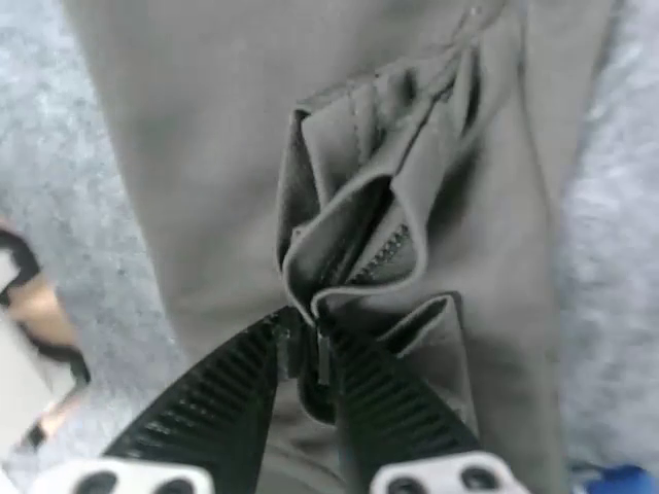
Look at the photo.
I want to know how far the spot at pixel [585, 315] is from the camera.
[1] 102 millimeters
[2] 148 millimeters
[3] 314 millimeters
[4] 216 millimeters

2

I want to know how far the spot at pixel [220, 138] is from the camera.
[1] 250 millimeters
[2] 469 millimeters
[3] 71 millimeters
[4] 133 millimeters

4

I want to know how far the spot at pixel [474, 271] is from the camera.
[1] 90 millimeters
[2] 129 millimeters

2

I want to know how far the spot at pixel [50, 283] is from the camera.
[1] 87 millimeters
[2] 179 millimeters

2

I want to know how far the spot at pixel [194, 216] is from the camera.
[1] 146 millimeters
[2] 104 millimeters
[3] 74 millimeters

1

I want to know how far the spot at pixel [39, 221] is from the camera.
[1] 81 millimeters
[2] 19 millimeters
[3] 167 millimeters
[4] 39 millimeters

3

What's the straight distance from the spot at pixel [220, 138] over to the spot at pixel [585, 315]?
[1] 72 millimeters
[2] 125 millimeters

2

